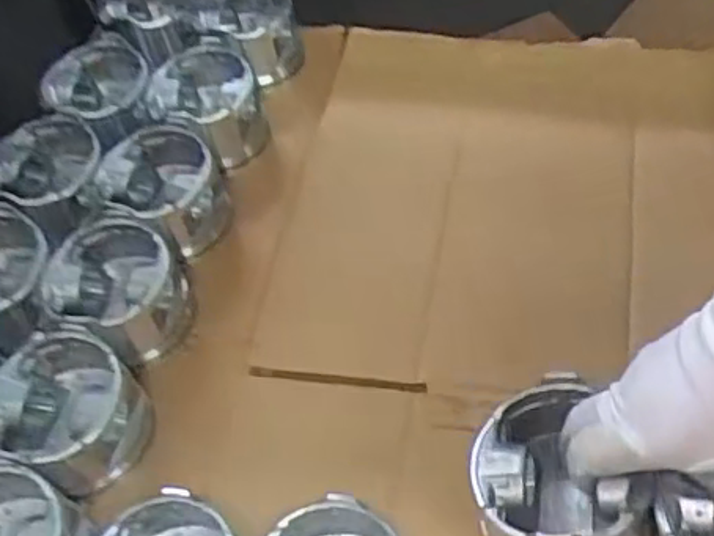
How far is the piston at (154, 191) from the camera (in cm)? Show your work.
Edge pixels: (107, 151), (228, 227)
Real span ≈ 13.0 cm
Span in the image = √((228 - 107)² + (227 - 151)²) = 143 px
Focal length ≈ 880 px
Distance from the camera = focal length × real span / span in the image = 880 × 13.0 / 143 = 80.0 cm
